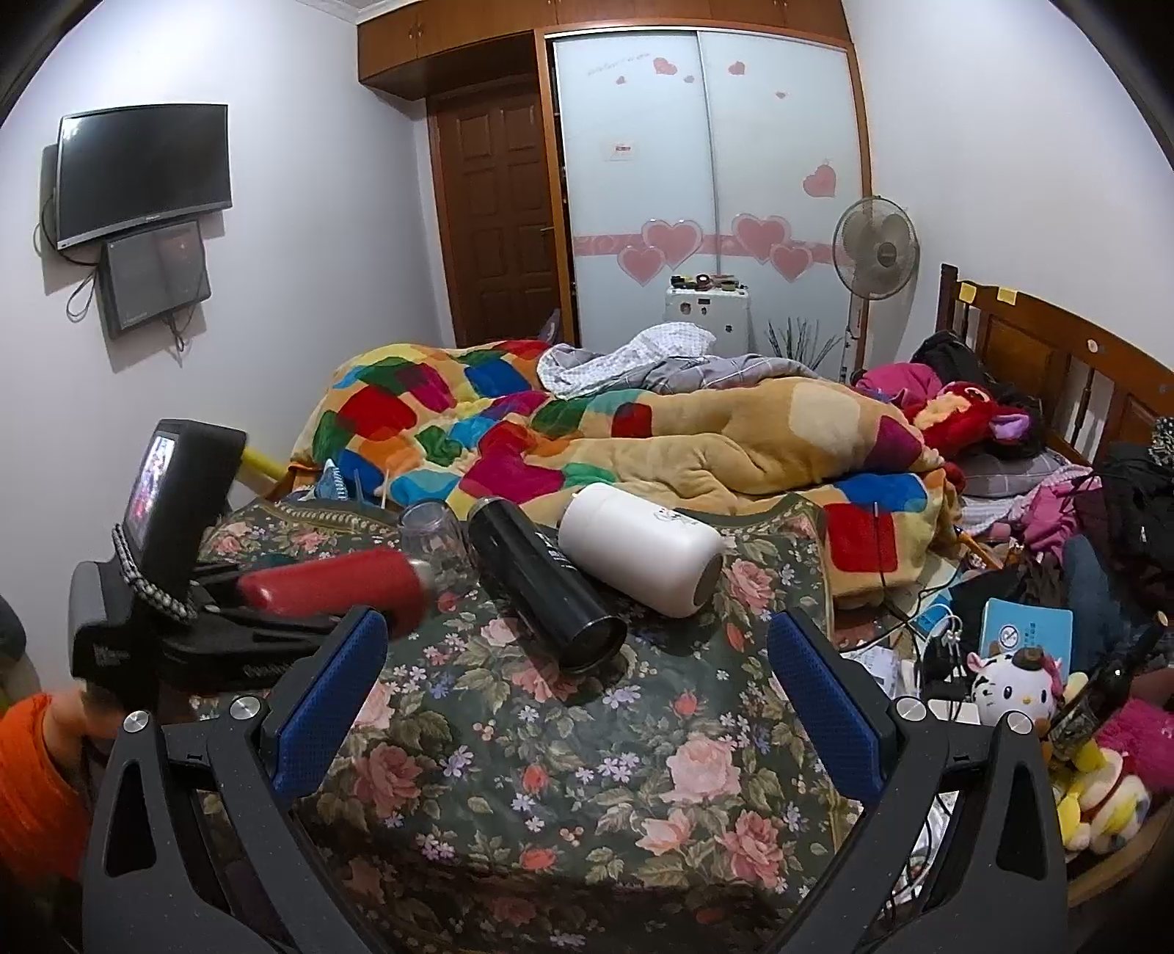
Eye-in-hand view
### To widen the gap between the black flask seen at (543, 588) and the red cup seen at (330, 588) by moving only the red cup seen at (330, 588), should it be shoved right or left in the image?
left

### Quick one: tapping the red cup seen at (330, 588) to move it farther from the white flask seen at (638, 547). right or left side, as seen in the image?
right

### Applying a synthetic depth-of-field filter focused right near the lens, which would lose less detail, the red cup seen at (330, 588) or the white flask seen at (638, 547)?
the red cup

